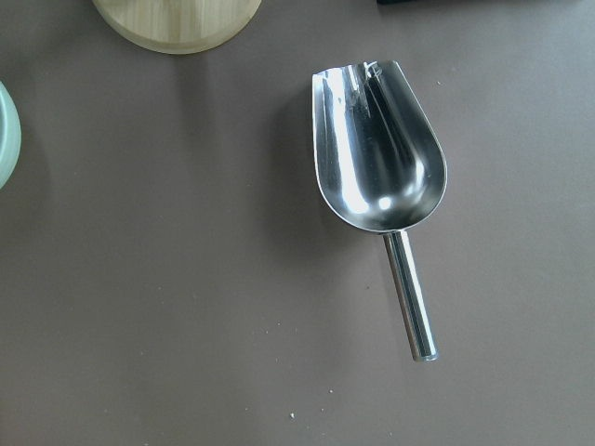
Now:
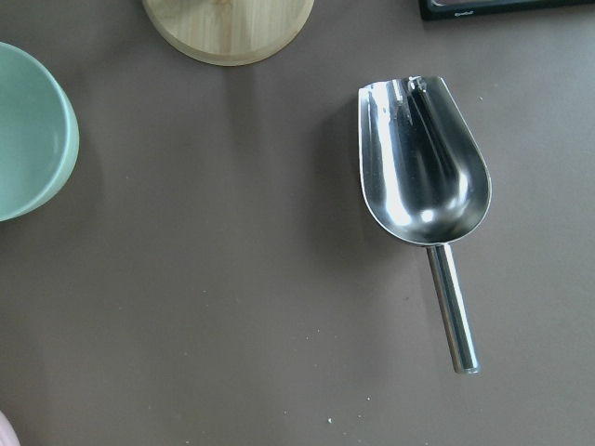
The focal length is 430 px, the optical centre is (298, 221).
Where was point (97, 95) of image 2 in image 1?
[41, 86]
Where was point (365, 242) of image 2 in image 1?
[325, 232]
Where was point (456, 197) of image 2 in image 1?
[413, 183]
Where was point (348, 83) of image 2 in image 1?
[302, 69]
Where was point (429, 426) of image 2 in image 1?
[393, 416]
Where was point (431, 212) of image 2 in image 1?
[389, 199]
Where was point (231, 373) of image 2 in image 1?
[191, 371]
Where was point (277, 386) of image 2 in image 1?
[238, 381]
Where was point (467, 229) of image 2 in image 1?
[423, 214]
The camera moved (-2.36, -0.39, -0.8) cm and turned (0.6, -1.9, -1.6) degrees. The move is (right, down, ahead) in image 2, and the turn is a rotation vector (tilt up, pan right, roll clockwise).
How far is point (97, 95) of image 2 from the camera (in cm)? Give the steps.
In image 1: (41, 86)
Lens distortion: small
Without the rotation = (41, 86) rotated by (-0.6, 1.9, 1.6) degrees = (64, 87)
Disparity in x = 64 − 97 = -33 px
Pixels from centre = 64 − 298 = -234 px
Depth = (focal length × move right − pixels from centre × move ahead) ÷ disparity = (430 × (-2.36) − (-234) × (-0.8)) ÷ (-33) = (-1014.8 − 187.2) ÷ (-33) = -1202 ÷ (-33) = 36.4 cm
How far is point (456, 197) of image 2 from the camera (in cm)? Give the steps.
In image 1: (413, 183)
Lens distortion: small
Without the rotation = (413, 183) rotated by (-0.6, 1.9, 1.6) degrees = (429, 191)
Disparity in x = 429 − 456 = -27 px
Pixels from centre = 429 − 298 = 131 px
Depth = (focal length × move right − pixels from centre × move ahead) ÷ disparity = (430 × (-2.36) − 131 × (-0.8)) ÷ (-27) = (-1014.8 − (-104.8)) ÷ (-27) = -910 ÷ (-27) = 33.7 cm
